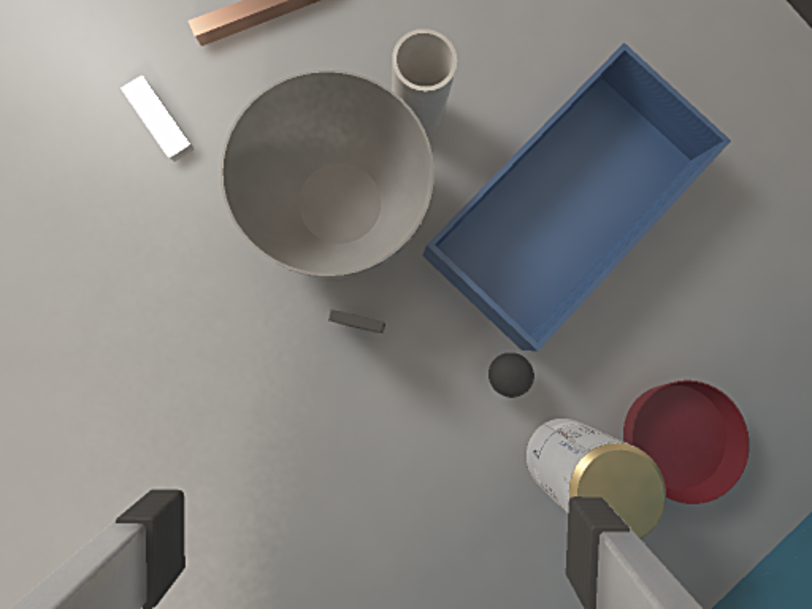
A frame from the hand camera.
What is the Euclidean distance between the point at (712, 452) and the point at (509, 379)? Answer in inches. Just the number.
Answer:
9
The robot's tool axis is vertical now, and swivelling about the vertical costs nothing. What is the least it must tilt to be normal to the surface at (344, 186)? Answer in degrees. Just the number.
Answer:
0
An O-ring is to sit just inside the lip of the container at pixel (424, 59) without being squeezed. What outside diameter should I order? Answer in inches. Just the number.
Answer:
2
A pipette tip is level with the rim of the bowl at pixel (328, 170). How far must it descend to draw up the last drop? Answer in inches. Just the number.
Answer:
3
